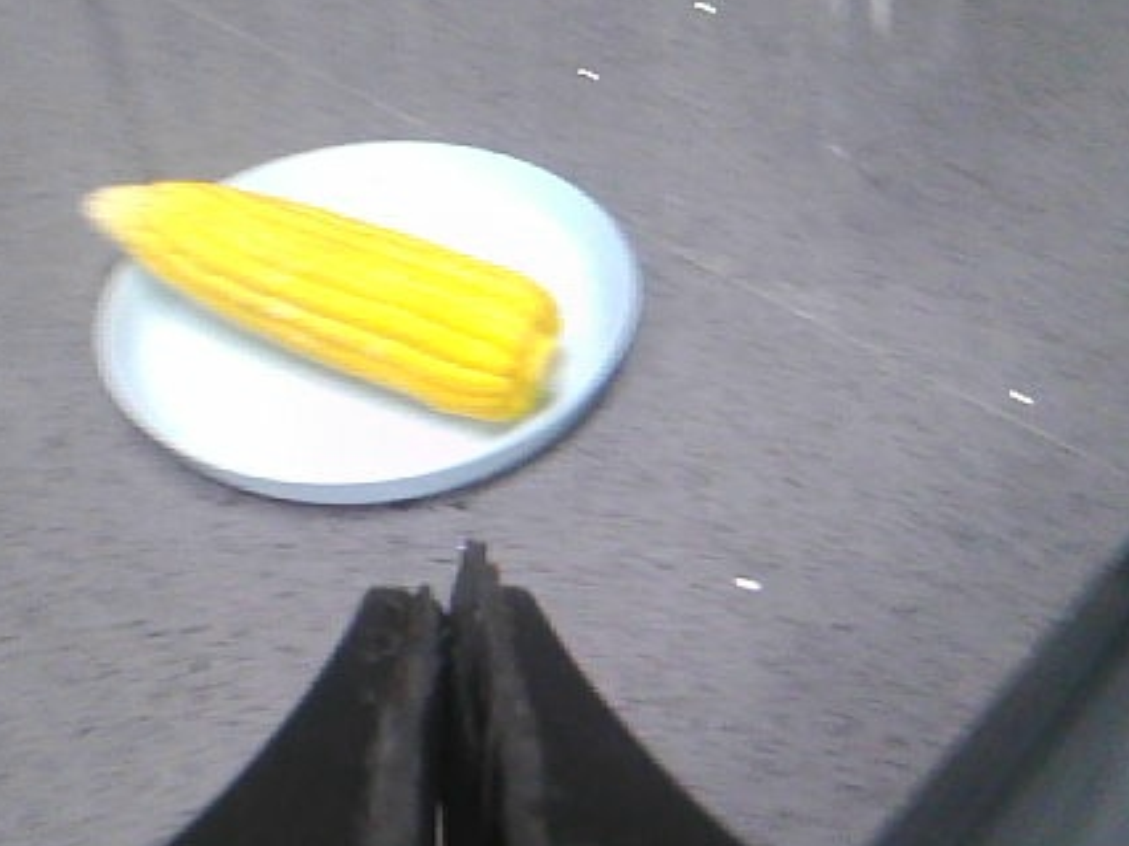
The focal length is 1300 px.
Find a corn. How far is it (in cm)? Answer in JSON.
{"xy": [446, 327], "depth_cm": 39.4}
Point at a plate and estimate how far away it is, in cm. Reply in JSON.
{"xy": [276, 425], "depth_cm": 42.3}
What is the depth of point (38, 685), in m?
0.36
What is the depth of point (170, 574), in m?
0.39
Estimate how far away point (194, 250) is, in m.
0.43
